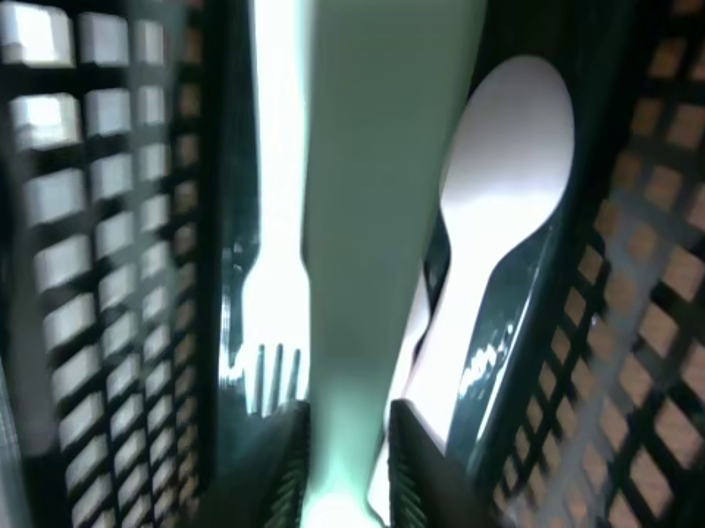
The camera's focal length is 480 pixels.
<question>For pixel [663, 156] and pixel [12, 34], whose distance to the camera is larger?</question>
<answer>Pixel [663, 156].</answer>
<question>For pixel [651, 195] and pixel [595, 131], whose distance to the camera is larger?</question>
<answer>Pixel [595, 131].</answer>
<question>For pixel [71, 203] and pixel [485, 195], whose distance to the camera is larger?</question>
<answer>Pixel [485, 195].</answer>
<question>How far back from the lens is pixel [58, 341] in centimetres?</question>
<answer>8.6 cm.</answer>
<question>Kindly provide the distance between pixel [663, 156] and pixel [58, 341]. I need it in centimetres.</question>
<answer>12.2 cm.</answer>
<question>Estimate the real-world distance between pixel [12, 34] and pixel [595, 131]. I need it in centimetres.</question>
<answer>12.3 cm.</answer>
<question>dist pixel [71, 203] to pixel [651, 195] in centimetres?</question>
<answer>11.2 cm.</answer>
